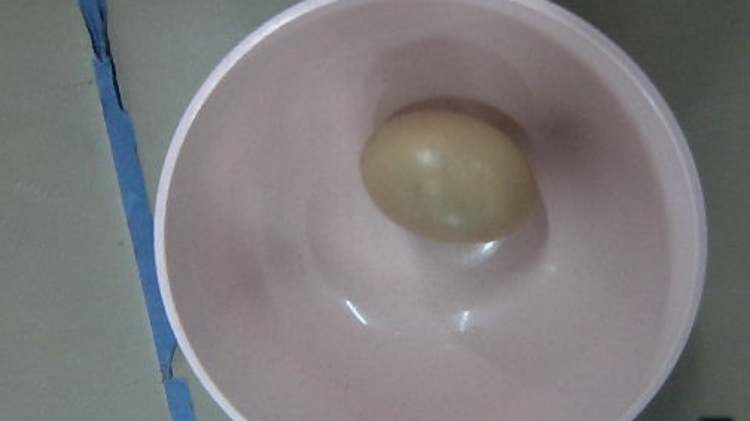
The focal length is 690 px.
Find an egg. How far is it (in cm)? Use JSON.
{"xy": [445, 173], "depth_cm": 20.7}
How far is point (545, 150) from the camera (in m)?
0.23
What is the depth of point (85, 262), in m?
0.25
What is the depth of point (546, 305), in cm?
23.2
